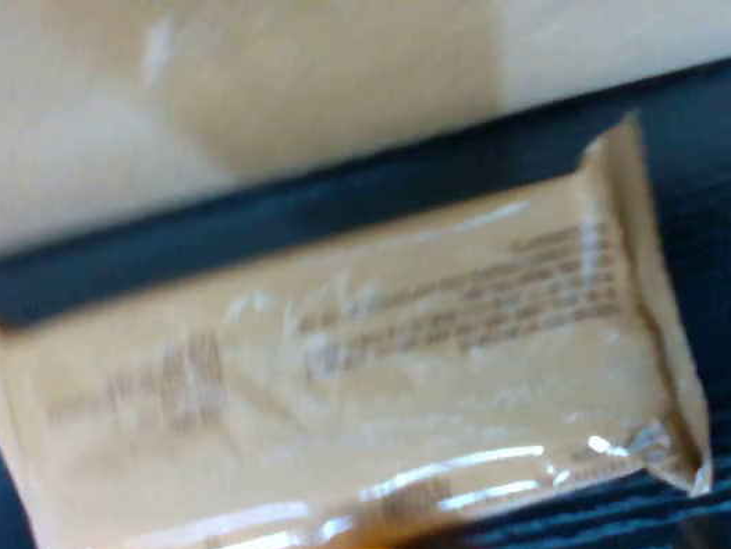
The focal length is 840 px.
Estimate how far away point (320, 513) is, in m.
0.150
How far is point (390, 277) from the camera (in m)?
0.154
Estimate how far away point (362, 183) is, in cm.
17.9
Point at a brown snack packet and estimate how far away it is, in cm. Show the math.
Location: (357, 378)
Edges: (7, 466), (674, 302)
Size in the image = sqrt((674 - 7)**2 + (466 - 302)**2) = 687 px
Actual size ~ 12.8 cm
Distance from the camera = focal length * actual size / size in the image = 840 * 12.8 / 687 = 15.7 cm
